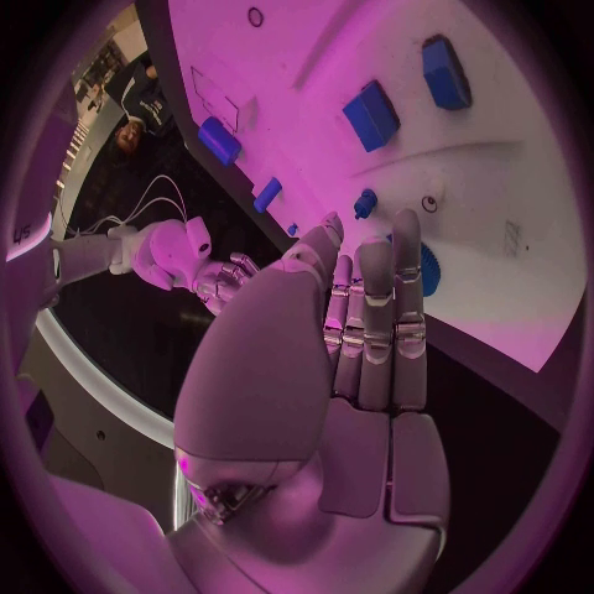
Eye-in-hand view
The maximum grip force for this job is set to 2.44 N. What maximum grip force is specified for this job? 2.44 N
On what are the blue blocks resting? The blue blocks are resting on a white surface.
Need depth of pixel (295, 133) from the camera. In centimeters, please. Roughly 12.0cm.
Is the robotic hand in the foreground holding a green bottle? No, the robotic hand in the foreground is not holding a green bottle.
What's the range from the camera to pixel (204, 272)? In centimeters, please. About 27.2cm.
How far into the scene is the point at (428, 267), counting from the camera? In centimeters, please. That's 10.6cm.
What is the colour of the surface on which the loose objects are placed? White, with a pink tint from the lighting
